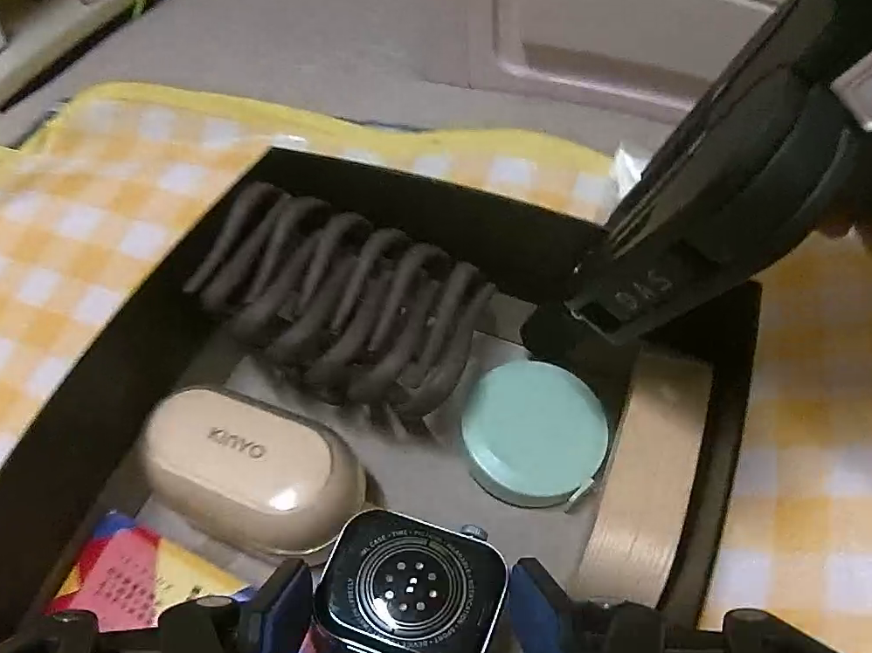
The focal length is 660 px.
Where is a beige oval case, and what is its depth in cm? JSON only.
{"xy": [265, 479], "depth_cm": 18.4}
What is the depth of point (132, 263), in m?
0.280
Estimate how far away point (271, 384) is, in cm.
23.4
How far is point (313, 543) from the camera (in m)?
0.189
